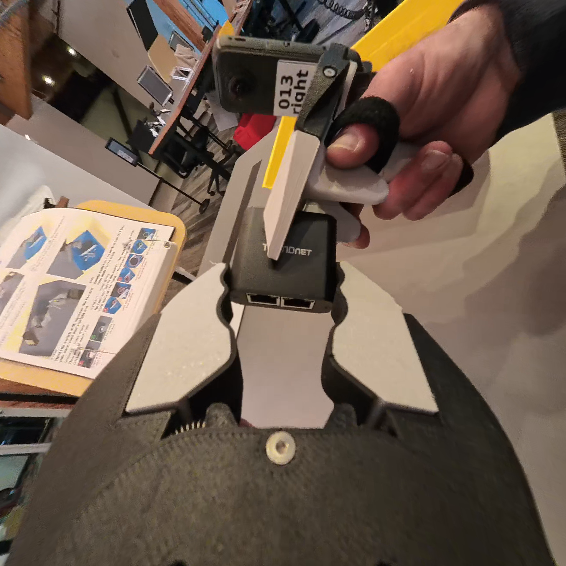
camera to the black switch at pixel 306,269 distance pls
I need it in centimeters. The camera sees the black switch at pixel 306,269 at a depth of 11.5cm.
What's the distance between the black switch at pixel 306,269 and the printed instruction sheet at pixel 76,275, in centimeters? The direct distance between the black switch at pixel 306,269 and the printed instruction sheet at pixel 76,275 works out to 49.0cm.
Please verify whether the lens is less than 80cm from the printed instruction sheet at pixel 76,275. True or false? true
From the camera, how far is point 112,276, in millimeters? From the lens, point 112,276 is about 425mm away.
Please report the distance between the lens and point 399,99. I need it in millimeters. In this image, the depth of point 399,99 is roughly 133mm.
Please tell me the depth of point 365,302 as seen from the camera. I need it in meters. In camera coordinates, point 365,302 has a depth of 0.094m.
